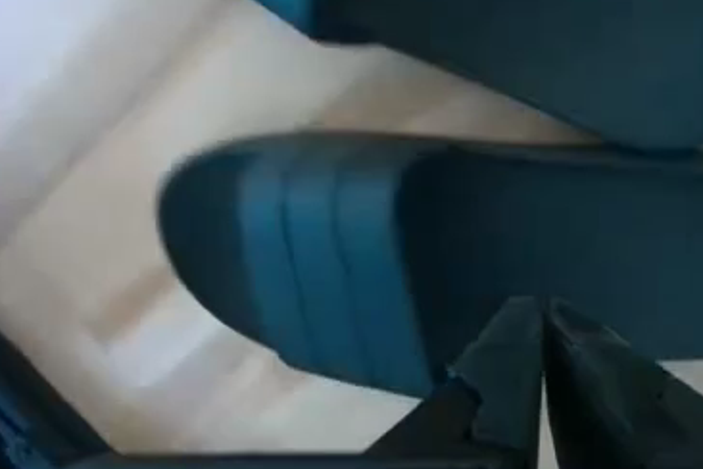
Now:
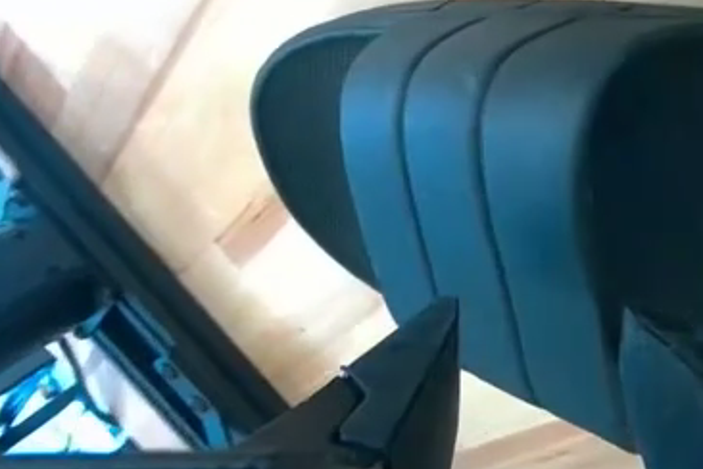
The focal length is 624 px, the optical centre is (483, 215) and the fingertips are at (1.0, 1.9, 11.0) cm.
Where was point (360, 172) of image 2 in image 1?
[255, 246]
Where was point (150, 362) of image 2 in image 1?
out of view
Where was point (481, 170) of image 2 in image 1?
[338, 237]
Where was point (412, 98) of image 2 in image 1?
[291, 192]
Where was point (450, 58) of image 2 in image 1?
[314, 164]
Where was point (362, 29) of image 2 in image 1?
[240, 152]
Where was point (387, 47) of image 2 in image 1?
[265, 162]
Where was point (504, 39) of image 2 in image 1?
[340, 157]
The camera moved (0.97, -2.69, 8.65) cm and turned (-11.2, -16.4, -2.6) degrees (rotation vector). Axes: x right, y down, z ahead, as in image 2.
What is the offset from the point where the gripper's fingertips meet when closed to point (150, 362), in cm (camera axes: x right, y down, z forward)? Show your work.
Match in image 1: out of view, so can't triangulate
Depth ~ 29.6 cm
Right of the camera = (x - centre x) * depth / focal length = (150 - 483) * 29.6 / 624 = -15.8 cm
Down from the camera = (y - centre y) * depth / focal length = (362 - 215) * 29.6 / 624 = 7.0 cm
Offset = (right, down, depth) - fingertips = (-15.8, 7.0, 29.6) - (1.0, 1.9, 11.0) = (-16.8, 5.1, 18.6) cm
Is that point where the fingertips would close? no
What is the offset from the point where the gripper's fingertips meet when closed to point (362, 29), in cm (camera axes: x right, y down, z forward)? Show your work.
Match in image 1: (240, 152)
Lens distortion: small
Without the rotation = (240, 152) rotated by (11.2, 16.4, 2.6) degrees = (430, 26)
Disparity in x = 430 - 362 = 68 px
Pixels from centre = 430 - 483 = -53 px
Depth = (focal length * move right - pixels from centre * move ahead) / disparity = (624 * 0.97 - (-53) * 8.65) / 68 = (605.28 - (-458.45)) / 68 = 1063.73 / 68 = 15.6 cm
Right of the camera = (x - centre x) * depth / focal length = (362 - 483) * 15.6 / 624 = -3.0 cm
Down from the camera = (y - centre y) * depth / focal length = (29 - 215) * 15.6 / 624 = -4.6 cm
Offset = (right, down, depth) - fingertips = (-3.0, -4.6, 15.6) - (1.0, 1.9, 11.0) = (-4.0, -6.5, 4.6) cm
Is that point where the fingertips would close? no
